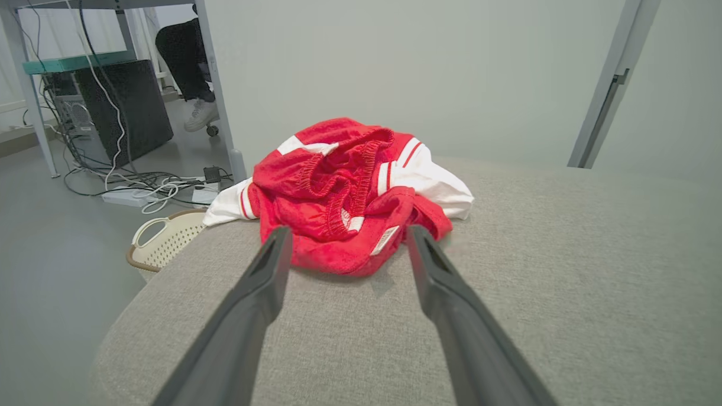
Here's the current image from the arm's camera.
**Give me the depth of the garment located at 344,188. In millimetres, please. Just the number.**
317

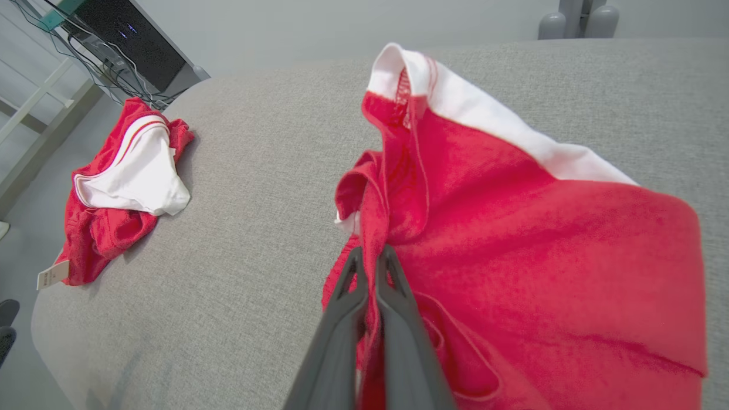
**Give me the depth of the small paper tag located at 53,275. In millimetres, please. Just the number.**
285

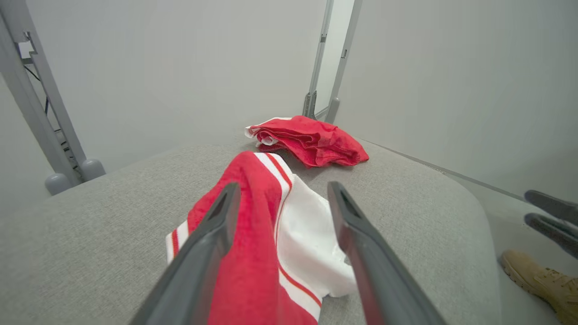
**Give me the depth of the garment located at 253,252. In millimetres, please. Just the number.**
124

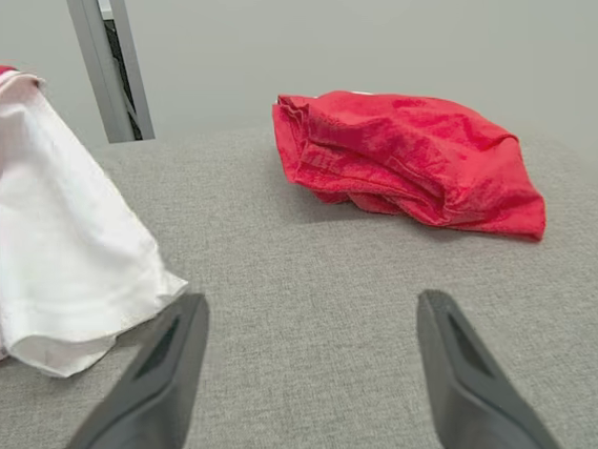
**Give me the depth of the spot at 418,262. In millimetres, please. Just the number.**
283

